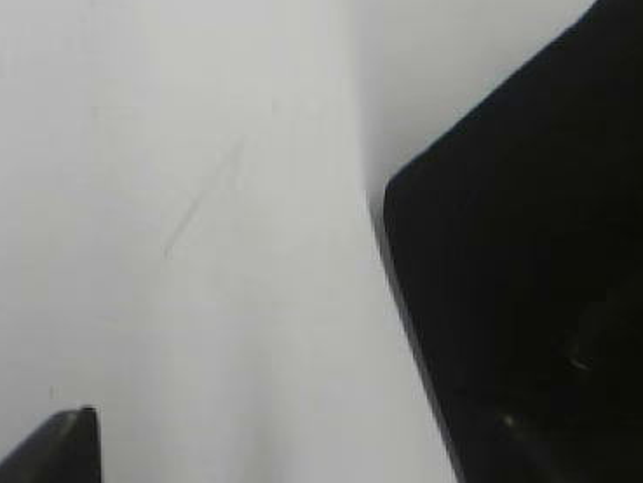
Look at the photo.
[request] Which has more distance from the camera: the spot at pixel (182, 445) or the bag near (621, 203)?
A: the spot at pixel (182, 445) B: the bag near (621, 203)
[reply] A
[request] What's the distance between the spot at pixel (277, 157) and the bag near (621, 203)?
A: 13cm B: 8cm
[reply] A
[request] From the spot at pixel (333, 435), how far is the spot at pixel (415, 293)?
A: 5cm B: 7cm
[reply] A
